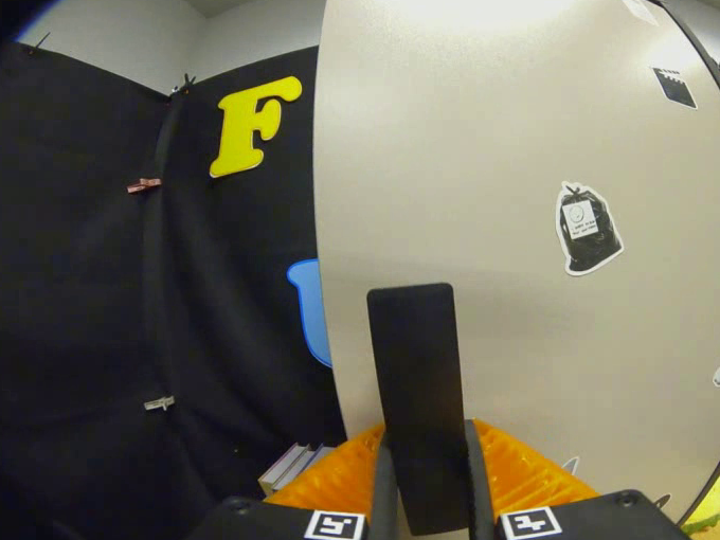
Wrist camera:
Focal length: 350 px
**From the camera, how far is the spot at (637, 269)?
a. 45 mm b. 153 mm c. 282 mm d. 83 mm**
b.

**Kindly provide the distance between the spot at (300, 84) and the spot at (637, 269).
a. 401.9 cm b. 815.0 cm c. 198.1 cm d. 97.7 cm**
d.

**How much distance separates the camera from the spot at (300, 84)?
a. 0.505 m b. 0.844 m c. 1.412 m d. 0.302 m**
b.

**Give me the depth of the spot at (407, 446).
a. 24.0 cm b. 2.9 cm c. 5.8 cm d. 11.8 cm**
d.

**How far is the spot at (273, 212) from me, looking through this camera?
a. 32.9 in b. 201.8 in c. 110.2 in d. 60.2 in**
a.

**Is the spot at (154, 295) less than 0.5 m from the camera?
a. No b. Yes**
a.

